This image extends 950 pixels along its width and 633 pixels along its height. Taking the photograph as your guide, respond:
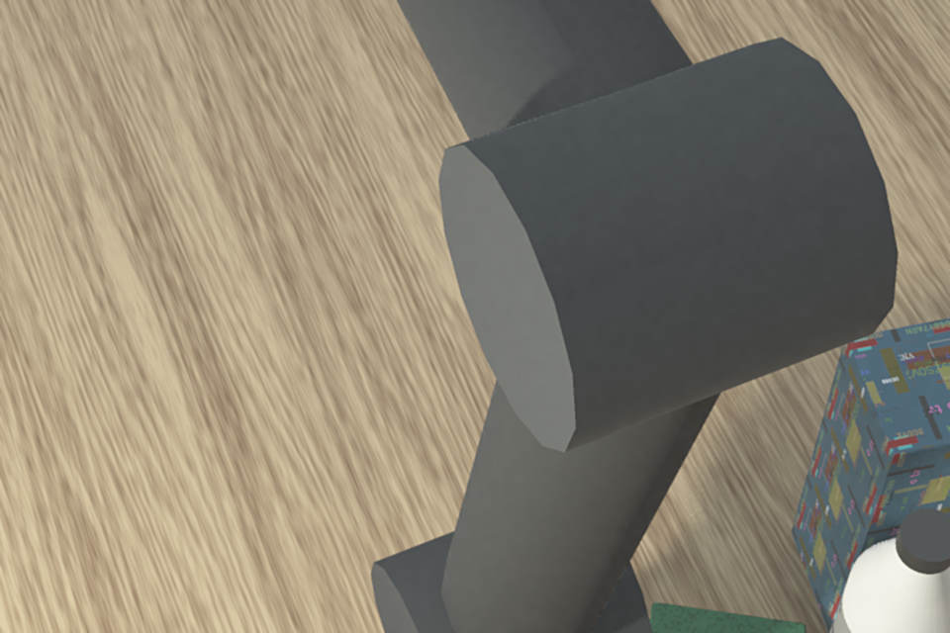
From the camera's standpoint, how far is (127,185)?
1.398 m

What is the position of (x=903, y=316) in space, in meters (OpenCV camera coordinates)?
(0.274, 0.000, 1.345)

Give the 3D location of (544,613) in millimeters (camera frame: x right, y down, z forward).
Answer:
(29, 122, 863)

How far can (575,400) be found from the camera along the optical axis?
0.586m

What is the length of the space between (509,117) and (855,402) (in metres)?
0.493

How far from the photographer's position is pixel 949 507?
1.107 metres

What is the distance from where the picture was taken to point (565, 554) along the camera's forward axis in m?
0.790

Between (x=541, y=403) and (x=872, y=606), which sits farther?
(x=872, y=606)

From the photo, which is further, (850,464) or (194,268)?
(194,268)

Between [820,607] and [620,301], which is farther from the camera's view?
[820,607]

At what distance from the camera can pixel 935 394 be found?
1.065m

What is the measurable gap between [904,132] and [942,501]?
40.4 centimetres

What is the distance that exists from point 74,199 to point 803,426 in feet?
1.633

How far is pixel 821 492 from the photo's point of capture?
3.859 feet

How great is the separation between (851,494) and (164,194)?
1.704ft

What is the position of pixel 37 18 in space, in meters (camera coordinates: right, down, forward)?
(-0.309, -0.210, 1.483)

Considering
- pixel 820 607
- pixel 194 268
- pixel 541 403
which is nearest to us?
pixel 541 403

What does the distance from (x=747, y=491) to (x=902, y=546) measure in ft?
0.803

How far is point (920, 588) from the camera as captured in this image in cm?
104.3

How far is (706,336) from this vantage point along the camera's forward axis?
0.592 metres

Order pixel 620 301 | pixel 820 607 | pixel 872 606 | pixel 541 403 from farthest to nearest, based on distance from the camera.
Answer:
1. pixel 820 607
2. pixel 872 606
3. pixel 541 403
4. pixel 620 301

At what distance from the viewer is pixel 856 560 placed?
1.136m

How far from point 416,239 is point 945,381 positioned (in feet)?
1.382
